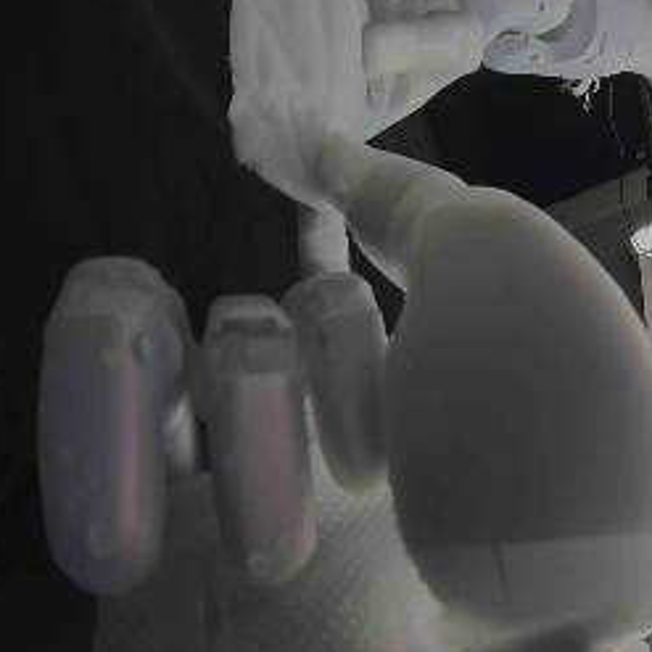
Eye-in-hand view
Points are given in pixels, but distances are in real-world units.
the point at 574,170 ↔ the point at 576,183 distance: 94 mm
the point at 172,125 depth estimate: 656 mm
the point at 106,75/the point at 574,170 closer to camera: the point at 106,75
